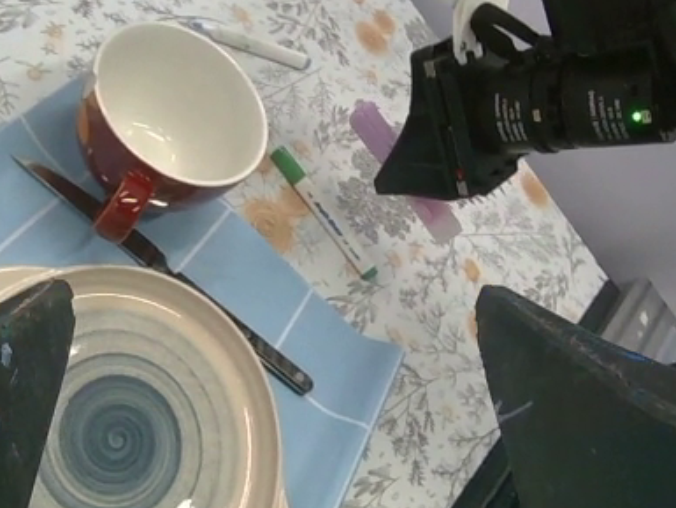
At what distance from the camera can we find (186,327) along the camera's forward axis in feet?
1.332

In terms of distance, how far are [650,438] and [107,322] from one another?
33.5cm

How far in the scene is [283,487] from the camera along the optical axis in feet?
1.269

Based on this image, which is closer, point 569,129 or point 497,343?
point 497,343

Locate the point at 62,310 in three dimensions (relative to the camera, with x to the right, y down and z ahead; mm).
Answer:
(-58, 12, 142)

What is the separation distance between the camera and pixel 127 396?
0.367 metres

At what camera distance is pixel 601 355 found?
10.5 cm

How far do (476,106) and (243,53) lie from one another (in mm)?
221

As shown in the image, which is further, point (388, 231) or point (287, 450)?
point (388, 231)

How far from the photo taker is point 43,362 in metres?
0.129

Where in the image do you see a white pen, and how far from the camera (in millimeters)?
[250, 48], 556 millimeters

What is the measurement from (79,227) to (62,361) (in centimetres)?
27.5

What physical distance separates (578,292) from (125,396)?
500 mm

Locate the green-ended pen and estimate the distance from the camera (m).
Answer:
[320,211], 0.526 m

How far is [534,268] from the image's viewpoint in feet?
2.246

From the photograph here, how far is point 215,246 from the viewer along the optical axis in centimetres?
45.5

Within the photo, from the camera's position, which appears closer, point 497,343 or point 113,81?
point 497,343

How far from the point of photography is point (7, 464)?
11.4 centimetres

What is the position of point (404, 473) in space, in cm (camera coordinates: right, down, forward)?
(4.5, 14.9, 48.2)
